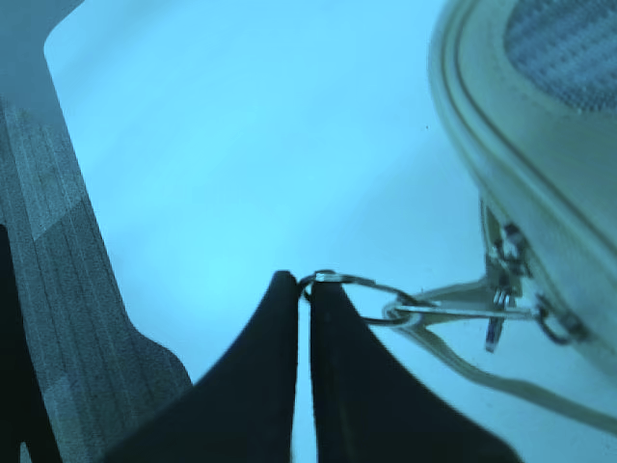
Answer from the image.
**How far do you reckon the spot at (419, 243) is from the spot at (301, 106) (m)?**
Roughly 0.099 m.

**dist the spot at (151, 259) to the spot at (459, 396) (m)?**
Roughly 0.173 m.

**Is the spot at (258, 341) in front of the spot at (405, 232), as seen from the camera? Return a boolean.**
True

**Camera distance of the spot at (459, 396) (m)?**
Roughly 0.167 m.

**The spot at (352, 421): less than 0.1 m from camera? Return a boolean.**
True

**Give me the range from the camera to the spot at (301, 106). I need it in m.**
Roughly 0.247 m.

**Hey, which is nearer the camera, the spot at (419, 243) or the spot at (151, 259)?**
The spot at (419, 243).

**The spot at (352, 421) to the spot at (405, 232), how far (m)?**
Roughly 0.140 m.

